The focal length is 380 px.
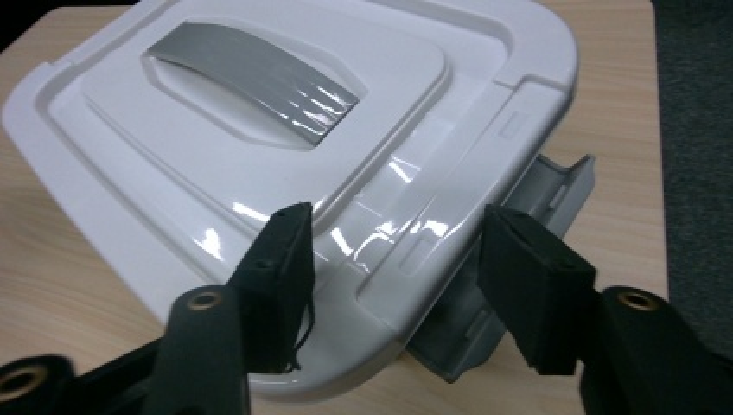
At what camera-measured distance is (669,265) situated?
0.796 m

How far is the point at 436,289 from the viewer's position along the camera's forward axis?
0.308ft

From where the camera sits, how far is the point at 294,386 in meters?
0.088

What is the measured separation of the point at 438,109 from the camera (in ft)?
0.472

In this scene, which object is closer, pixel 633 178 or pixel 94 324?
pixel 633 178

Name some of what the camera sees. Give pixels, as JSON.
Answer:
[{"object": "grey side latch", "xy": [555, 184]}, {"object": "lid", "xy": [261, 165]}]

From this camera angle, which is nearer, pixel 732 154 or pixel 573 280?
pixel 573 280

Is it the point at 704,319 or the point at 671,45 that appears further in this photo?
the point at 671,45

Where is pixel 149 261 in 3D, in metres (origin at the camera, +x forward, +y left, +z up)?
(0.118, 0.068, -0.017)

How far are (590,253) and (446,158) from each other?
158 millimetres

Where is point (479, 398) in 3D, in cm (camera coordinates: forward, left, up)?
(19.6, -6.0, -10.1)

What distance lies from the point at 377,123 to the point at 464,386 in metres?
0.149

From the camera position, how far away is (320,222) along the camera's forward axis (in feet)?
0.377

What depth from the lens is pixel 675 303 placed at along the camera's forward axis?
2.490ft

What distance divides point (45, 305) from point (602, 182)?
41.3cm

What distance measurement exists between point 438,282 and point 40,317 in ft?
1.088

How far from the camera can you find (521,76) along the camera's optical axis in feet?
0.412

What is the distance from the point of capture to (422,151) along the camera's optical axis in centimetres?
12.9
